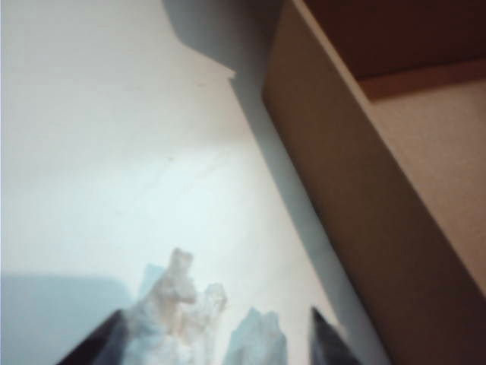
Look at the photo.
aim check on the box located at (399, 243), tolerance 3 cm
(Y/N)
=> N.
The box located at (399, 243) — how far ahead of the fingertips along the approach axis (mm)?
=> Approximately 26 mm.
